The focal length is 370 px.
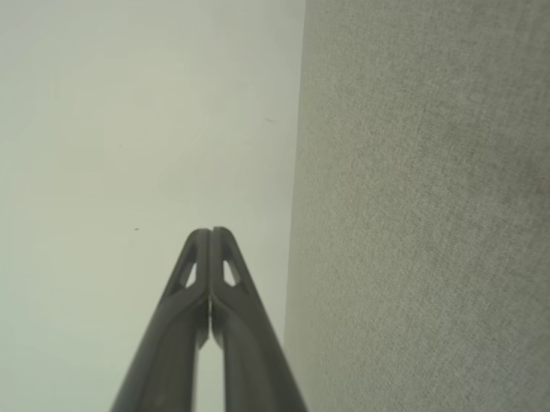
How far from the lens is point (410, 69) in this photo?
8.09 inches

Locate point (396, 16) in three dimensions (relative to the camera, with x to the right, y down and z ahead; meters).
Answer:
(0.065, -0.103, 0.215)

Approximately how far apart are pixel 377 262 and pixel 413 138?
8.4 centimetres

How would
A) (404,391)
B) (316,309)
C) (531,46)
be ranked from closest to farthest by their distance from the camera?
(531,46) → (404,391) → (316,309)

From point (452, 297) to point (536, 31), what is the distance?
0.11 meters

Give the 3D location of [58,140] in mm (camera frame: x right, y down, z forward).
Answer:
(-277, -86, 445)

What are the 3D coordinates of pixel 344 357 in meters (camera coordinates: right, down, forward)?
(0.058, 0.128, 0.309)

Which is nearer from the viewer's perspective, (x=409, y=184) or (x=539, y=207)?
(x=539, y=207)

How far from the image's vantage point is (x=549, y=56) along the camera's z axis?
133 millimetres

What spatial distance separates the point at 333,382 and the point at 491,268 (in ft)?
0.73

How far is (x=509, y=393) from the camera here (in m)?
0.15

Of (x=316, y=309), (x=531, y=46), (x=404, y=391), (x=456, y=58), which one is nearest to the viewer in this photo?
(x=531, y=46)

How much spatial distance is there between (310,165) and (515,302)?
258 mm

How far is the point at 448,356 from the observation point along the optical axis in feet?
0.60

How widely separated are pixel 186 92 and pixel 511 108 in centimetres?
38.9

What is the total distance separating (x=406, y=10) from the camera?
0.20 meters

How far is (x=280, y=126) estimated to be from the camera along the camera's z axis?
1.688ft

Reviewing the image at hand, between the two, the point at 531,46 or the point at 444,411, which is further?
the point at 444,411

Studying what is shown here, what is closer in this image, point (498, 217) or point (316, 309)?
point (498, 217)

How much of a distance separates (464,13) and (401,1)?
52 mm

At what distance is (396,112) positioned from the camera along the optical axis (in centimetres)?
21.9

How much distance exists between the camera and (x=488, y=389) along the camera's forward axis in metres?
0.16

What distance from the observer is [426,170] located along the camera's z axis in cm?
19.5
